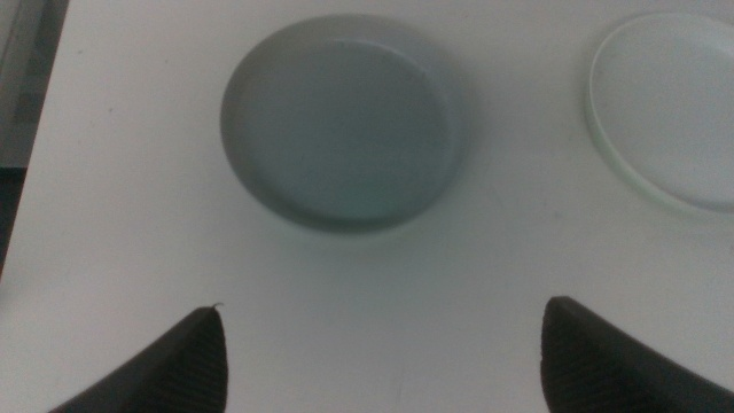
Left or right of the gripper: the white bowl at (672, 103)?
Right.

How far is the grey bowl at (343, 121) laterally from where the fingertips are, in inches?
Left 0.8 inches.

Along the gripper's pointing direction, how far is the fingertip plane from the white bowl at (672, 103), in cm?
32.3 centimetres.

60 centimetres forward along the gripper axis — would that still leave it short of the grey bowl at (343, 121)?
No.

